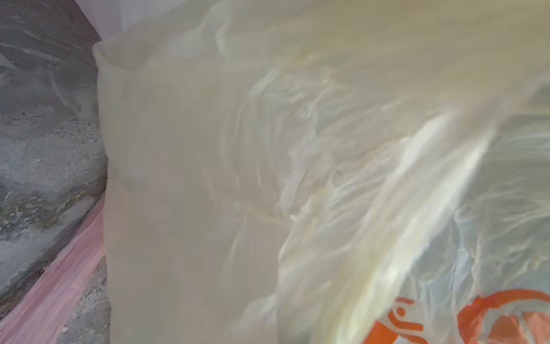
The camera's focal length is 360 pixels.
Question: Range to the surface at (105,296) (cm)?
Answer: 27 cm.

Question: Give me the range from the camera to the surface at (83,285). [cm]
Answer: 26 cm.

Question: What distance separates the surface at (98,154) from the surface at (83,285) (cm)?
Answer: 9 cm.

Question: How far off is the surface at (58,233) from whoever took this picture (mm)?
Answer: 262 mm.

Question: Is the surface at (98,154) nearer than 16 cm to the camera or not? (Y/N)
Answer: N.

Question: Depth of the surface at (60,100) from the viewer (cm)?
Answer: 28 cm.

